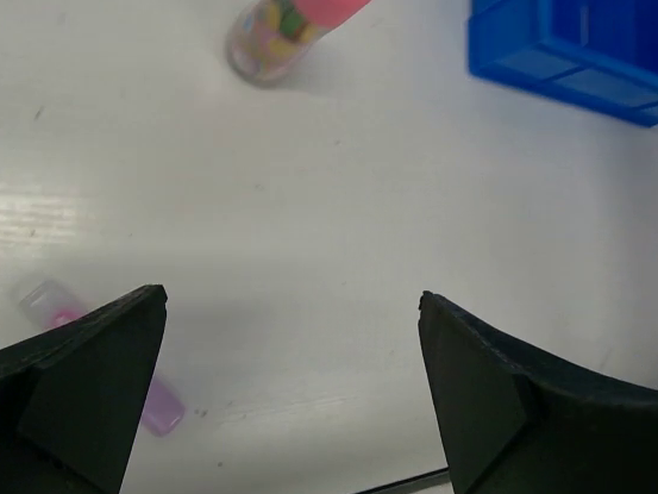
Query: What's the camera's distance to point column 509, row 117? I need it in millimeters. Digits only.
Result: 477
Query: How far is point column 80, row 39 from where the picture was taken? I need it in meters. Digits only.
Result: 0.275
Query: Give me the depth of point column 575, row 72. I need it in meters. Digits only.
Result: 0.445
